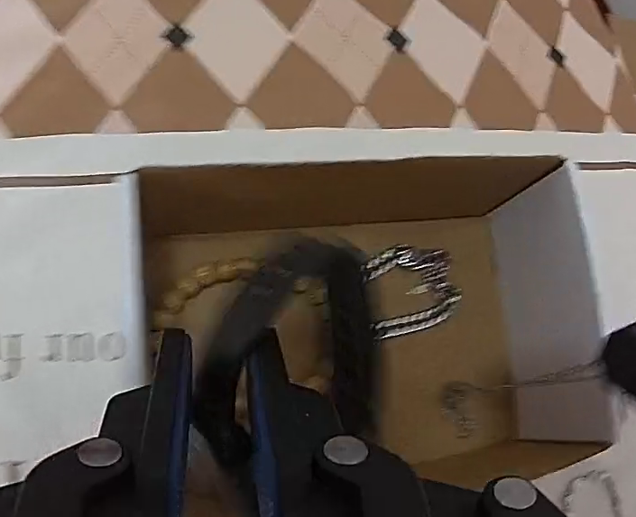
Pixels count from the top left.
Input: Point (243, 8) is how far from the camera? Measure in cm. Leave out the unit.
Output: 27.1
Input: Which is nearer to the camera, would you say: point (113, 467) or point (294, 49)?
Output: point (113, 467)
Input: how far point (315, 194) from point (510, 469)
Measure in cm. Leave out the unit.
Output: 14.0
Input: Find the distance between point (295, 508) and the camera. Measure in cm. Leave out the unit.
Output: 7.5
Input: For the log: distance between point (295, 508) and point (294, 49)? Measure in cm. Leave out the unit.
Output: 24.5
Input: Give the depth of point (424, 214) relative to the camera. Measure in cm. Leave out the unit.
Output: 26.0
